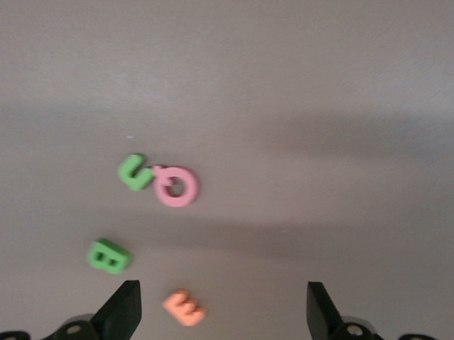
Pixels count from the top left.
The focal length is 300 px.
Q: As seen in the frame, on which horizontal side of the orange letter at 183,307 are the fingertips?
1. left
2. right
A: 2
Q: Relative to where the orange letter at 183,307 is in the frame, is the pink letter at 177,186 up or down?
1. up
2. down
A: 1
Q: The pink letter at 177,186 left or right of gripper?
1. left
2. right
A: 1
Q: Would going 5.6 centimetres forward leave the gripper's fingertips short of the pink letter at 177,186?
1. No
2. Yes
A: 2
